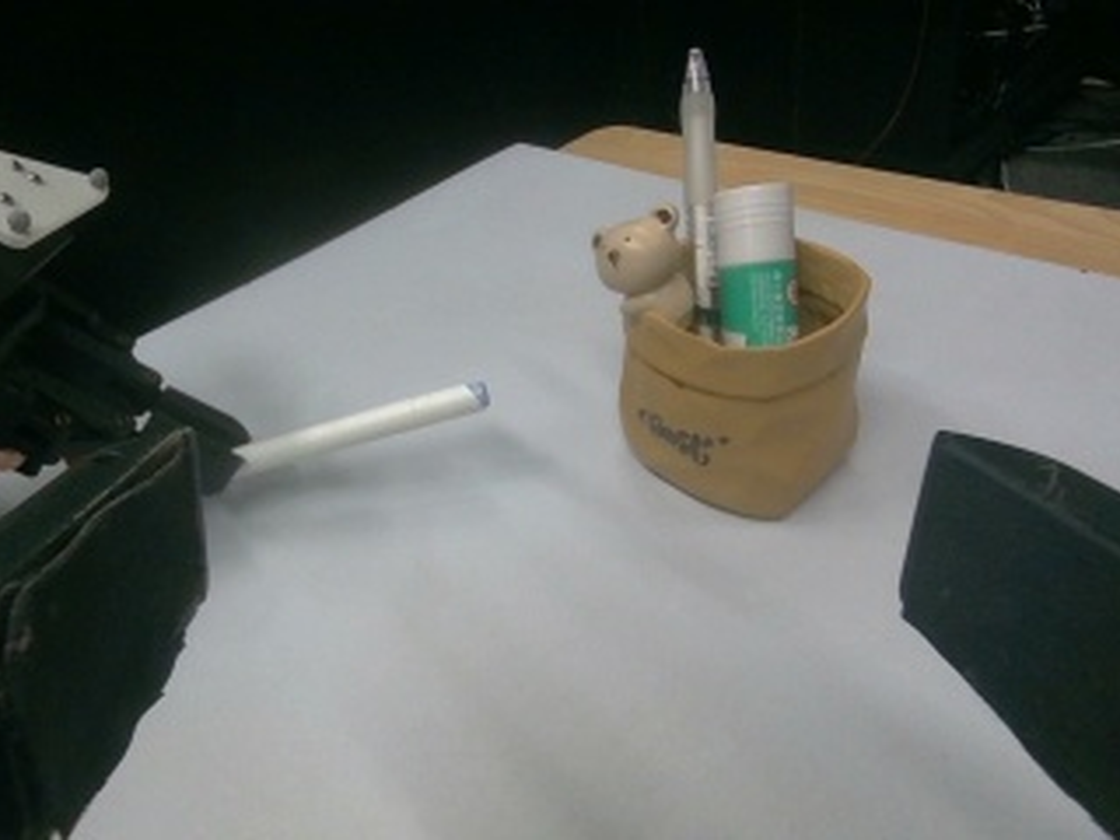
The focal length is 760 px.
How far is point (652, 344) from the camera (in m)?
0.252
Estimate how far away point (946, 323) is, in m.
0.328
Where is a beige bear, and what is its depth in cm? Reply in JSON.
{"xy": [642, 264], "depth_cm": 24.3}
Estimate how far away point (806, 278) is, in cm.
26.6
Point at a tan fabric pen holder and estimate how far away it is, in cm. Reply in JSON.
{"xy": [736, 411], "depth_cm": 24.2}
